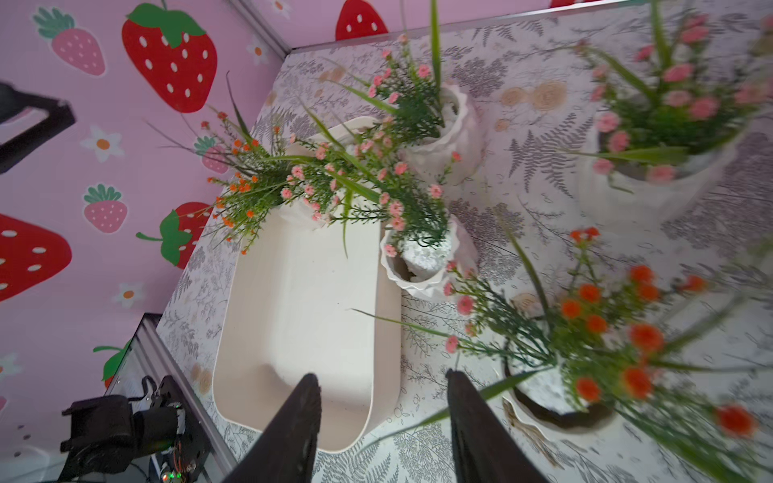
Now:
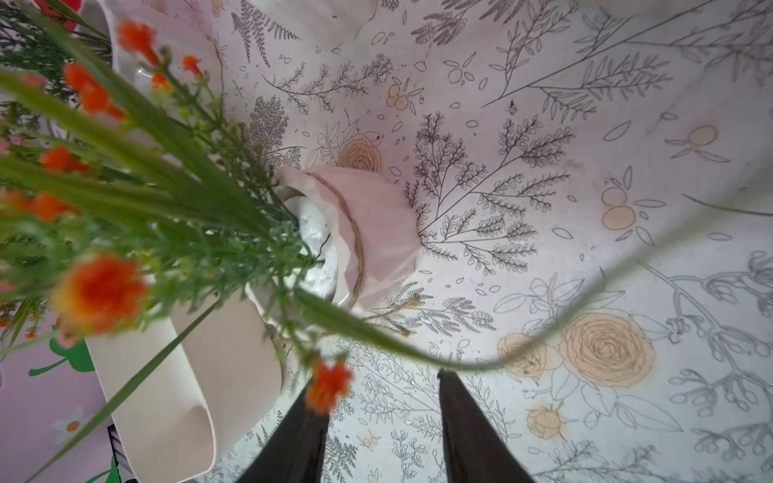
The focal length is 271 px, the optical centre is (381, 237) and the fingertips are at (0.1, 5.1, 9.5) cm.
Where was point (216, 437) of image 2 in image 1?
[368, 427]
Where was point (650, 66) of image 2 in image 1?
out of view
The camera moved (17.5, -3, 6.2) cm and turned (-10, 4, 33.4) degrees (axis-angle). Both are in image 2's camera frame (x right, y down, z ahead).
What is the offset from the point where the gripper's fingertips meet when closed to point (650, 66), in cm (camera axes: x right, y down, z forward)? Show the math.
Same point in image 1: out of view, so can't triangulate
Depth by eye: about 12.3 cm
Right of the camera: about 12.2 cm
Down from the camera: about -7.3 cm
From the fingertips = (right, down, depth) - fingertips = (12.2, -7.3, 12.3) - (0.1, 5.1, 9.5) = (12.1, -12.4, 2.8) cm
Between the fingers? no
